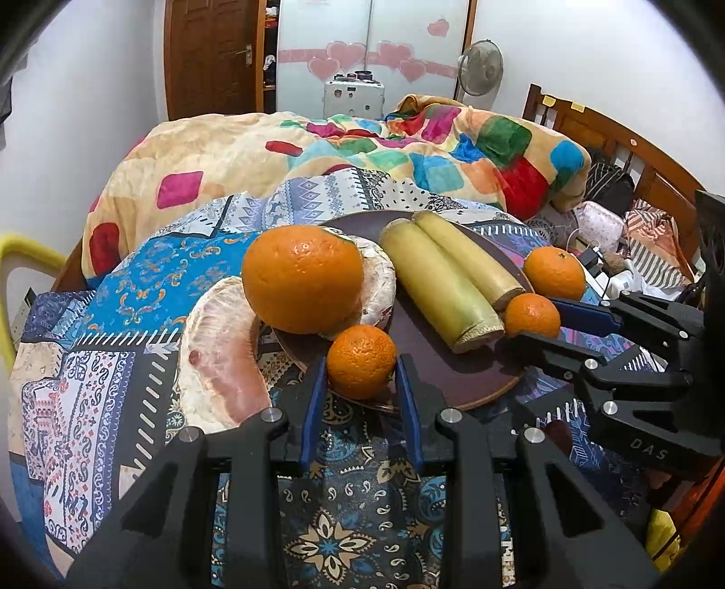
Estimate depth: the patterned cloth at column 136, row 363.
14.4 centimetres
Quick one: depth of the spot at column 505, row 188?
53.8 centimetres
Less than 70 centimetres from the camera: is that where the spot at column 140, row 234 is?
Yes
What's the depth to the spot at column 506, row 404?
14.4 centimetres
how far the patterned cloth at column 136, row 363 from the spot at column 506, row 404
25.0 centimetres
